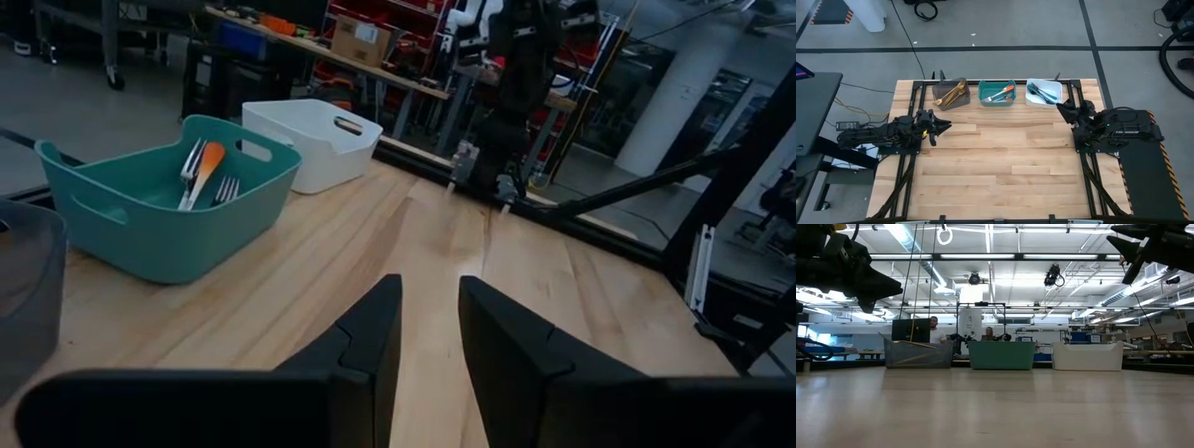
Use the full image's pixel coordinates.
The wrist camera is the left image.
fingertip plane to the brown bin at (x=19, y=310) = 8.3 cm.
the brown bin at (x=19, y=310) L-R distance from jaws = 20.8 cm to the left.
